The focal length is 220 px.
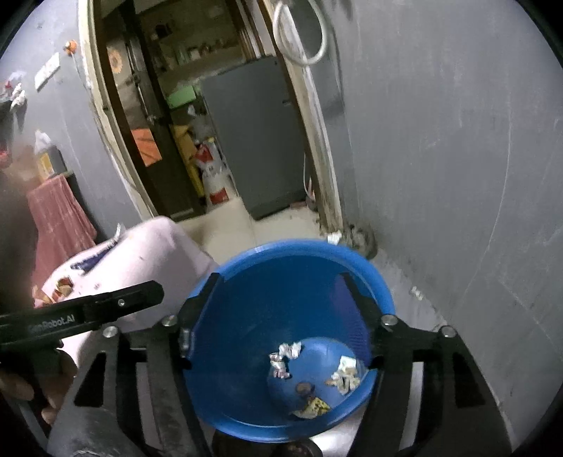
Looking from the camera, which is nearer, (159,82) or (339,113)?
(339,113)

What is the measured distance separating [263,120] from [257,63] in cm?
31.3

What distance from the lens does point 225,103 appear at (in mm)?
899

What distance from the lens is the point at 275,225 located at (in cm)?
118.1

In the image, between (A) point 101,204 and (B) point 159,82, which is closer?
(A) point 101,204

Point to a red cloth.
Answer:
(60, 214)

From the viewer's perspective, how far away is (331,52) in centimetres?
53.9

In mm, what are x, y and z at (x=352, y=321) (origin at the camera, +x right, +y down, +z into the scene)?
(36, 47, 91)

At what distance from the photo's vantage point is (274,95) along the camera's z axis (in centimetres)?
94.3

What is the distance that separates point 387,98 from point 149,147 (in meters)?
1.471

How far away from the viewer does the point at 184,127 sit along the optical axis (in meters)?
1.395

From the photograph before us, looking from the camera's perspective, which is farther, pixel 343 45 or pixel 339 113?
pixel 339 113

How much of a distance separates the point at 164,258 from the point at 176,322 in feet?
0.838

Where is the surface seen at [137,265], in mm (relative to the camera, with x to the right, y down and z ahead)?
(-189, 57, 244)

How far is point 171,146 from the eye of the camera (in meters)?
1.307

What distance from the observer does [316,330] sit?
0.408 m

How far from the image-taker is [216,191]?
1607 mm

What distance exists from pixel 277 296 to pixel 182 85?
75.55 inches

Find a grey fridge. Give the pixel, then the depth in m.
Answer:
(257, 141), 1.027 m
